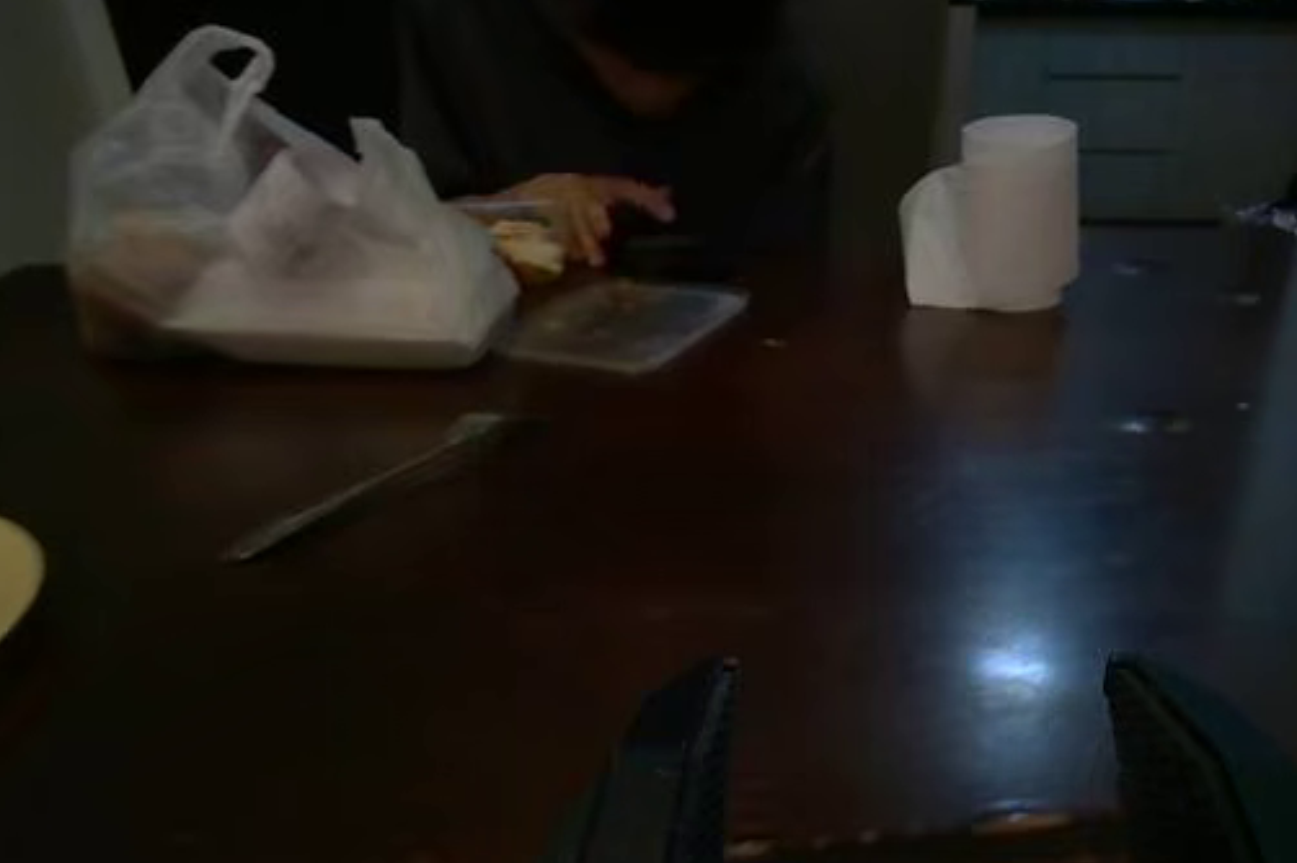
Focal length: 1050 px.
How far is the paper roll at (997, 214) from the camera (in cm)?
75.4
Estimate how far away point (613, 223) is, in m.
0.864
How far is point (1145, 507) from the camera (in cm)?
43.1
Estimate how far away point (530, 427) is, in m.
0.530
